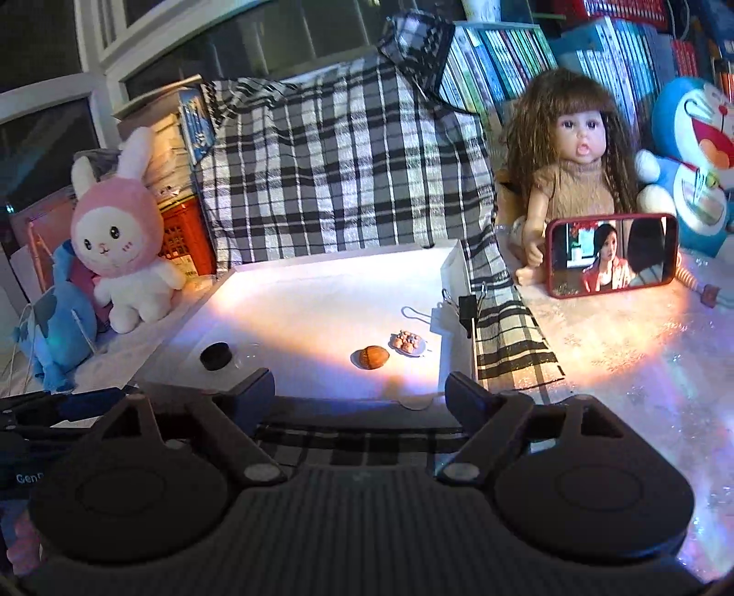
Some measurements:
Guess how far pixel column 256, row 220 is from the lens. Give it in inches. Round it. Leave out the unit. 18
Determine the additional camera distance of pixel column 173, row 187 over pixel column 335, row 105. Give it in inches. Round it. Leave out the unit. 3
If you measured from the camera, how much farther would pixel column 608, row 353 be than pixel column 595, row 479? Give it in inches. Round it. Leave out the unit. 7
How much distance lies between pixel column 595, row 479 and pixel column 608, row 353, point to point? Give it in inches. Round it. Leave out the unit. 9
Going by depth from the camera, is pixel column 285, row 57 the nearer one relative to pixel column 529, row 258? Nope
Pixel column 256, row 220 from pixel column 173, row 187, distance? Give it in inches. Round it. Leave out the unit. 6
